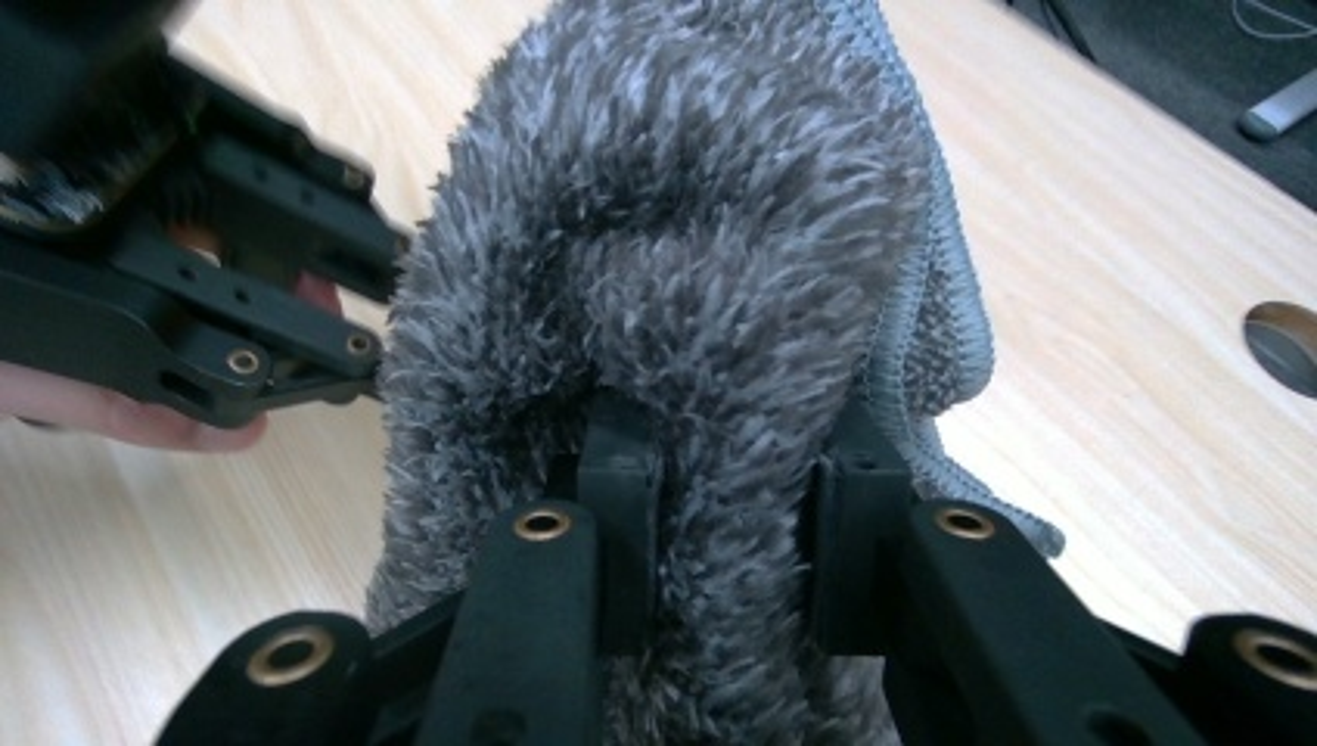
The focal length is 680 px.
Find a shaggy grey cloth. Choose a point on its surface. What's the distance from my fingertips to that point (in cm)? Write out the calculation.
Where the fingertips would meet: pixel (710, 424), depth ≈ 11.2 cm
Shaggy grey cloth: pixel (684, 265), depth ≈ 7.9 cm
Forward = object depth - fingertip depth = 7.9 - 11.2 = -3.3 cm
Right of the fingertips ≈ -0.6 cm
Down from the fingertips ≈ -2.1 cm
Distance = √(forward² + right² + down²) = √((-3.3)² + (-0.6)² + (-2.1)²) = 4.0 cm
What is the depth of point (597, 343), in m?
0.084
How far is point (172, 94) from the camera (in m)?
0.150
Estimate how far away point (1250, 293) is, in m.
0.304
